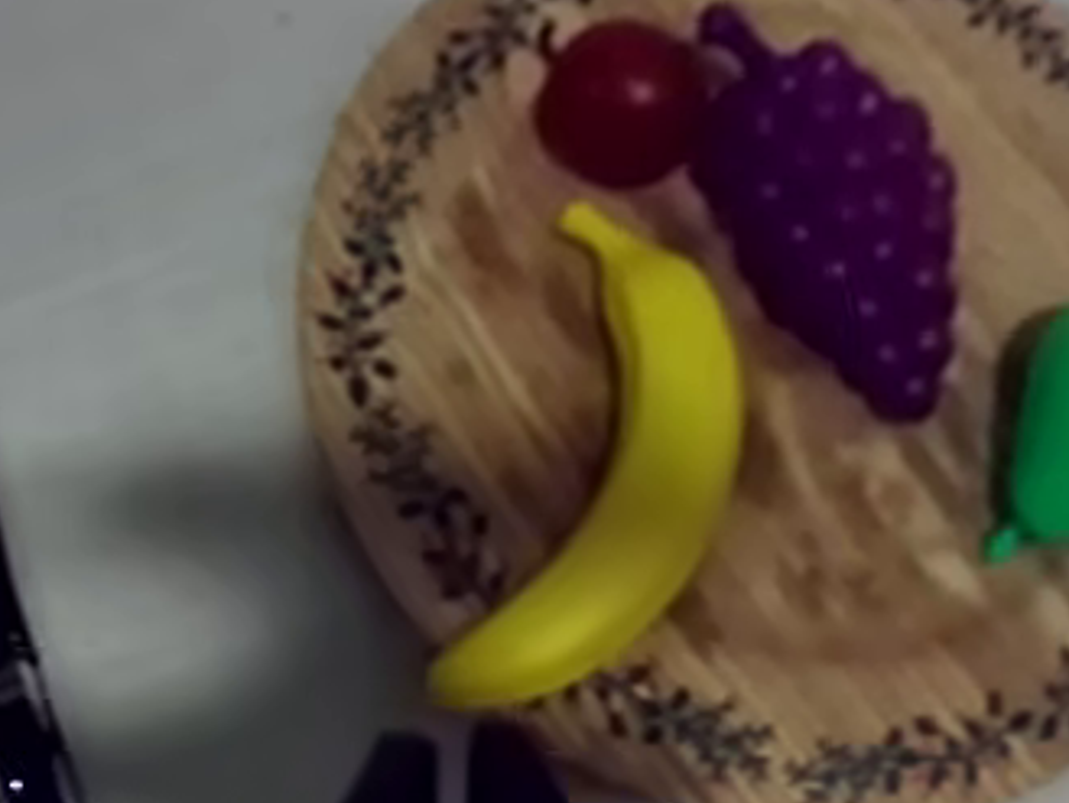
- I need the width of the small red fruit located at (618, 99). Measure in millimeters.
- about 45mm
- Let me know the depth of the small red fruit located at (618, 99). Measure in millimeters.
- about 333mm
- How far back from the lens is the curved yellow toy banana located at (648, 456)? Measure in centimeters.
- about 31.4cm
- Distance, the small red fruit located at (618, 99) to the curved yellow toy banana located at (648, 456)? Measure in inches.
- about 4.0in
